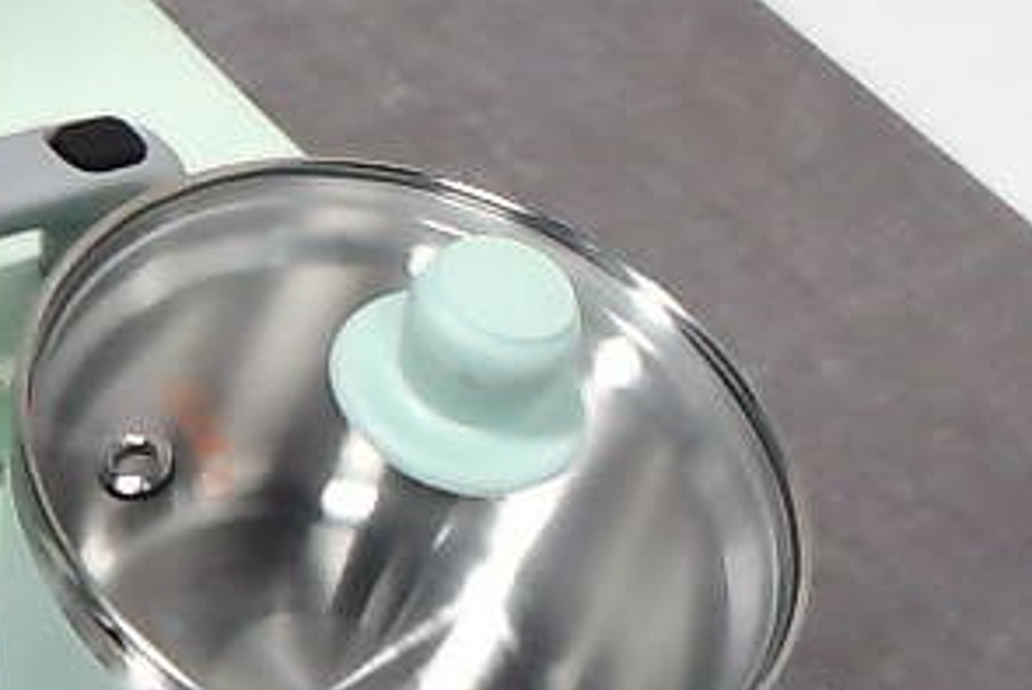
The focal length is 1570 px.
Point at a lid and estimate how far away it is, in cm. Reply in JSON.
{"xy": [376, 586], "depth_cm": 34.5}
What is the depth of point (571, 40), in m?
0.678
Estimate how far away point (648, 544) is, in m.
0.332
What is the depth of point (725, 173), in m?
0.652
